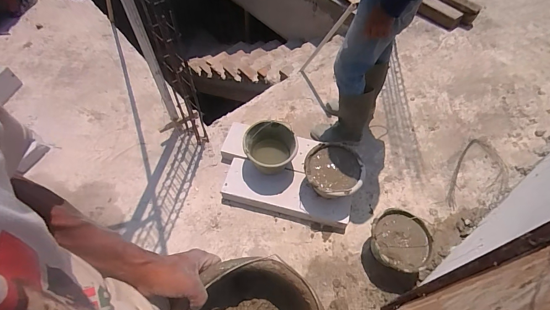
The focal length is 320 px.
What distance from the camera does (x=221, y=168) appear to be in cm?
159.5

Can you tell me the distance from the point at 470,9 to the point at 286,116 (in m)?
1.415

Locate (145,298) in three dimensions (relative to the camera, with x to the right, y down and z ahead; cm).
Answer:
(-20.1, 22.1, 49.2)

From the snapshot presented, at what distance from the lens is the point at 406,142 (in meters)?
1.663

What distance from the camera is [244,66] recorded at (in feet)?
9.154

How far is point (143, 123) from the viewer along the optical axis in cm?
172.7

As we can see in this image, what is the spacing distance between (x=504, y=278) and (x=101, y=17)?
261.3cm

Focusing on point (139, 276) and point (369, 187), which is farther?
point (369, 187)

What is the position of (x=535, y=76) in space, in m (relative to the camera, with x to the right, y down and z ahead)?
(1.547, -0.470, 1.901)

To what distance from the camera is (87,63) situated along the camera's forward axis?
78.15 inches

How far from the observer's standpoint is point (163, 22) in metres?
1.186

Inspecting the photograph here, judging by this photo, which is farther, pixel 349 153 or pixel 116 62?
pixel 116 62

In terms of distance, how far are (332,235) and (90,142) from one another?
1.318 m

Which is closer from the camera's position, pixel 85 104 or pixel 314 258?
pixel 314 258

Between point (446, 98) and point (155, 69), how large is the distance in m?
1.556

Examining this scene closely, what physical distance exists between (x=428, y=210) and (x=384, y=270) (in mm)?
372

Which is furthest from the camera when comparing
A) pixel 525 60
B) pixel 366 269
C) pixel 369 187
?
pixel 525 60

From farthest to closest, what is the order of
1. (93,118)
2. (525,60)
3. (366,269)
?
(525,60) → (93,118) → (366,269)

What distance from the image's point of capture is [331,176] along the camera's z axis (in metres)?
1.343

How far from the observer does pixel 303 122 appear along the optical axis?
5.665 ft

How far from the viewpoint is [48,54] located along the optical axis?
201.9 centimetres

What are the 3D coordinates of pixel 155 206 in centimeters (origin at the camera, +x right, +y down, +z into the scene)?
(-56.5, 24.1, 149.7)

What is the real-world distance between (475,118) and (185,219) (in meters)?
1.600
